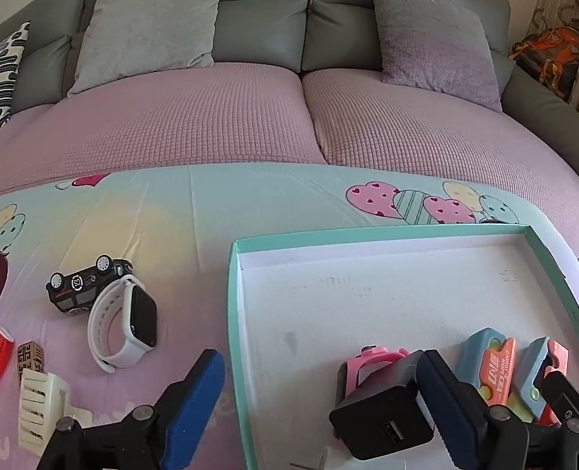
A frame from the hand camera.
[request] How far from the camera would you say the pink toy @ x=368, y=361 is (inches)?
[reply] 5.9 inches
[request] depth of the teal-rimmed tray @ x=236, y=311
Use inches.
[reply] 6.5 inches
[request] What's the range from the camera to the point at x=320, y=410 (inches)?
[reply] 5.8 inches
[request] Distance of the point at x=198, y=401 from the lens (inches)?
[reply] 3.2 inches
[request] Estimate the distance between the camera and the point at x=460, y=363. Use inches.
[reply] 6.3 inches
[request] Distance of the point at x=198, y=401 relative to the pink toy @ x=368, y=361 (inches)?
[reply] 4.1 inches
